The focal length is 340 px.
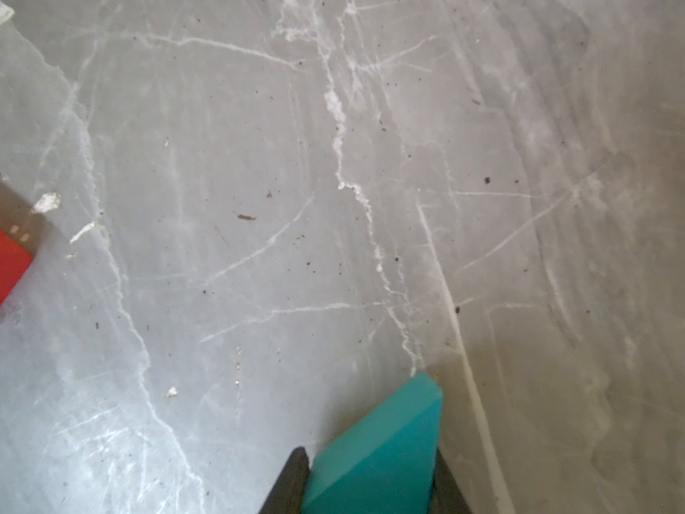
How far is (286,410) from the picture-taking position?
0.351 ft

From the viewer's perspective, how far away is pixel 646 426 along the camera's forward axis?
101mm

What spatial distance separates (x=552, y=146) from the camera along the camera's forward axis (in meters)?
0.115

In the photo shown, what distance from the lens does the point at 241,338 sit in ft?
0.364

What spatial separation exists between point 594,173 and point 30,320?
19.4cm

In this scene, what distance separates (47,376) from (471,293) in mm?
141

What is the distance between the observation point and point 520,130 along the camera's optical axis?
0.381ft

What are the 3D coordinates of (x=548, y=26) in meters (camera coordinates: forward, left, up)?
(0.121, -0.073, 0.076)

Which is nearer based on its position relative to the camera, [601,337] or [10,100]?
[601,337]

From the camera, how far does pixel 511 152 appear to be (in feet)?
0.378

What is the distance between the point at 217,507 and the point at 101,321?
0.067m

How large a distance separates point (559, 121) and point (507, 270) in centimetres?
5.2

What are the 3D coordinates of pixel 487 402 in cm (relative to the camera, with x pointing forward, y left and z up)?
(10.4, -4.6, -4.3)

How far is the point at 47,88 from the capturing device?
12.7cm

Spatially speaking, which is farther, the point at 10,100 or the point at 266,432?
the point at 10,100

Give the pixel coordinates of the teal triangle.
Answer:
[378,438]

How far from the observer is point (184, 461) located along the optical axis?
106 mm
